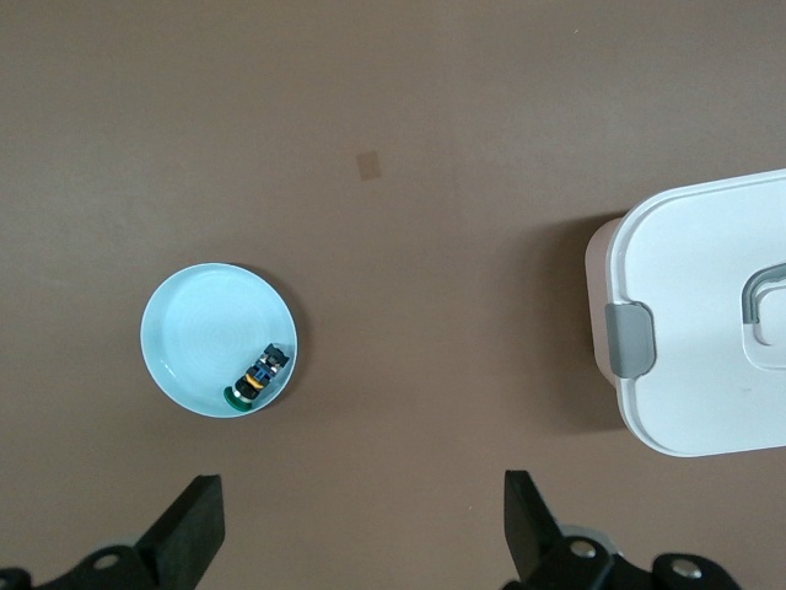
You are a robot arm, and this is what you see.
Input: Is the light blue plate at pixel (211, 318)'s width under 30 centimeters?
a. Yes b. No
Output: a.
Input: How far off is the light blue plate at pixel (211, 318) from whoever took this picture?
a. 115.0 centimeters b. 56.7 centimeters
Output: b.
